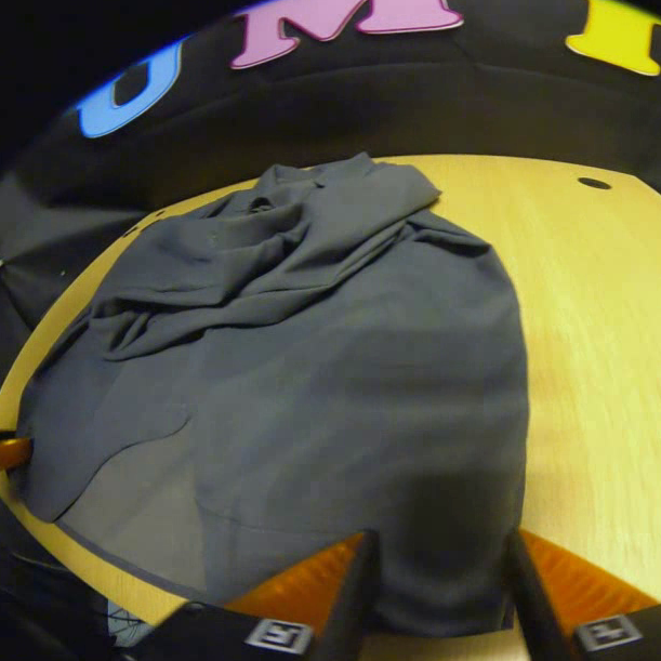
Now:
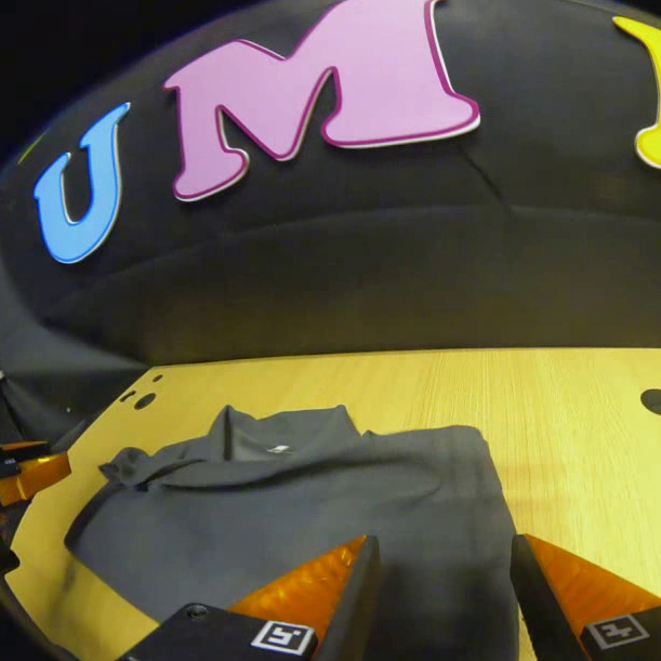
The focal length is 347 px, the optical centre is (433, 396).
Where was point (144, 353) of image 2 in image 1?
[148, 199]
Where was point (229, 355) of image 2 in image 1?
[239, 181]
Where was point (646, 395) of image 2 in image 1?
[582, 179]
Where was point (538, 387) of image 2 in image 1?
[497, 173]
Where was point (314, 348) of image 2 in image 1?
[318, 163]
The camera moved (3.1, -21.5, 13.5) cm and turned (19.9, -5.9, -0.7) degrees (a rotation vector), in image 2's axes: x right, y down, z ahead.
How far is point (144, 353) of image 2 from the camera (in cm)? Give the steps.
In image 1: (148, 199)
Lens distortion: too large to triangulate
Depth by eye ≈ 53.4 cm
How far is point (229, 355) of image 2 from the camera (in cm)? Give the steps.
In image 1: (239, 181)
Lens distortion: too large to triangulate
Depth by eye ≈ 53.7 cm
